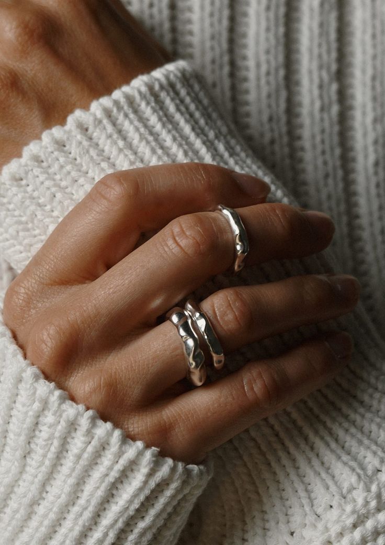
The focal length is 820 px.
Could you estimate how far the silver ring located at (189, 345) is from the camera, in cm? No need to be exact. 21 cm.
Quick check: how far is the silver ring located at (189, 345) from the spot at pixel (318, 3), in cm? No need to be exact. 15 cm.
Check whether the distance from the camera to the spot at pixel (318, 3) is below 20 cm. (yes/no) No.
